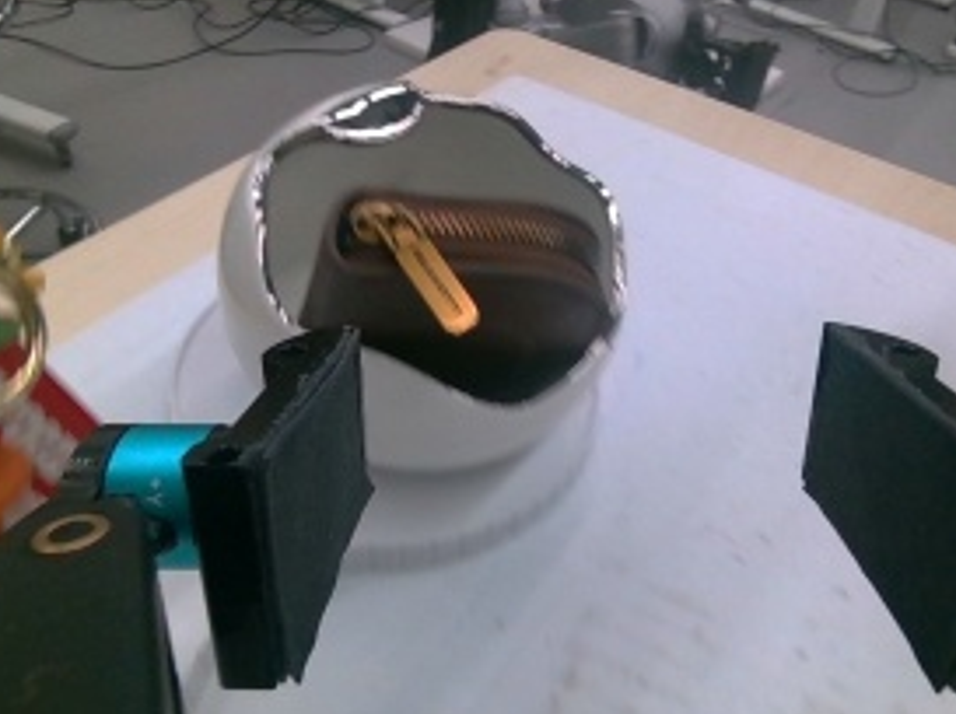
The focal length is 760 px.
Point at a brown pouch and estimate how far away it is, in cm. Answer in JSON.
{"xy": [520, 253], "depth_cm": 19.1}
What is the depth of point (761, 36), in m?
2.301
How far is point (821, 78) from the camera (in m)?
2.140
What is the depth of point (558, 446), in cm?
28.6
